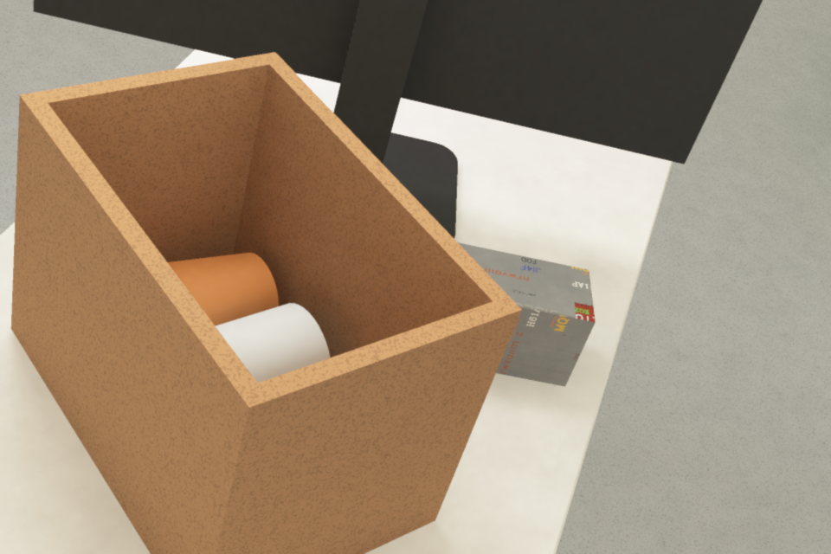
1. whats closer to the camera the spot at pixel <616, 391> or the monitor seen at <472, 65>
The monitor seen at <472, 65>.
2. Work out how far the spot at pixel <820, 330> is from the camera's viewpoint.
Its depth is about 2.60 m.
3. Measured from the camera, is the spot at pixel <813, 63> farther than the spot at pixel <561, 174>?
Yes
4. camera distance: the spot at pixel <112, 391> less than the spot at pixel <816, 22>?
Yes
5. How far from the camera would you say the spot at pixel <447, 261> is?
0.80 m or so.
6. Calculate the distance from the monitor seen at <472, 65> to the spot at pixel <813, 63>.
Looks like 2.71 m.
